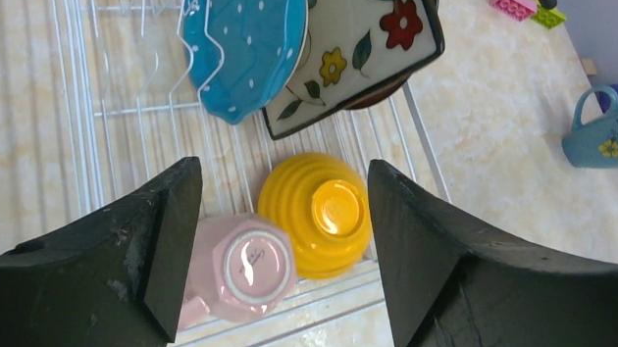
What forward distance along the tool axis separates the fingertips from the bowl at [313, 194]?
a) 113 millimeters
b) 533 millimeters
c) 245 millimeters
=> a) 113 millimeters
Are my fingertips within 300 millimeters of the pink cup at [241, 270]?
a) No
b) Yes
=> b) Yes
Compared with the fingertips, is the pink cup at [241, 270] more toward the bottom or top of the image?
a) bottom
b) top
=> a) bottom
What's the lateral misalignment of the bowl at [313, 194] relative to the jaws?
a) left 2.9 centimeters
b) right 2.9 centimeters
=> b) right 2.9 centimeters
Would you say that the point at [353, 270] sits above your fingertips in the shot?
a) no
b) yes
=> a) no
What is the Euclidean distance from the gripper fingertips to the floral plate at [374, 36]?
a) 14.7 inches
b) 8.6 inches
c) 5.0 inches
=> b) 8.6 inches
